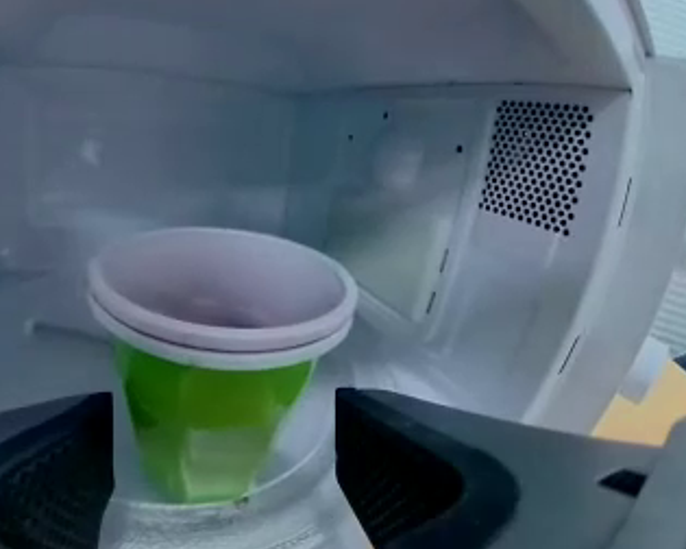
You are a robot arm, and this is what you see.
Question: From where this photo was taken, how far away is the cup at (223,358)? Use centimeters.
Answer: I'd estimate 6.7 centimeters.

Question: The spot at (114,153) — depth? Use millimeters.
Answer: Depth: 223 millimeters.

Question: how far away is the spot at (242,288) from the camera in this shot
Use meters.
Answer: Roughly 0.109 meters from the viewpoint.

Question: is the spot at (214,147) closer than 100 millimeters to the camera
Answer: nope

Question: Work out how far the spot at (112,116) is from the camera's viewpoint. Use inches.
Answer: 8.2 inches.

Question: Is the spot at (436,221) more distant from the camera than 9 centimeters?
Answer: yep

